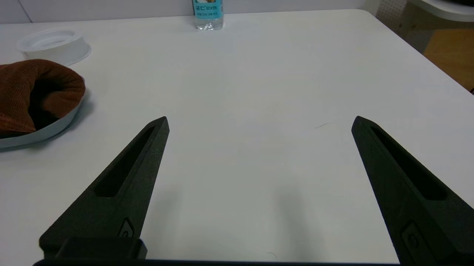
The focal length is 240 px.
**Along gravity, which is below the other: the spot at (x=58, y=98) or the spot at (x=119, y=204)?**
It's the spot at (x=58, y=98).

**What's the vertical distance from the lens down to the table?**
The camera is at 0.181 m.

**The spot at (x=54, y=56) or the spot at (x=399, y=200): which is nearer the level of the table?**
The spot at (x=54, y=56) is lower.

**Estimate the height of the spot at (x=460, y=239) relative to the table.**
It's 0.117 m up.

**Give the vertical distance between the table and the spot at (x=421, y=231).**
It's 0.111 m up.

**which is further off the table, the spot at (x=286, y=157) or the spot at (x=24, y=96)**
The spot at (x=24, y=96) is higher.

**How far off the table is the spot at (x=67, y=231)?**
Its height is 0.123 m.

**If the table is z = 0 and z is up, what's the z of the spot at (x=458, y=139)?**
It's 0.000 m up.

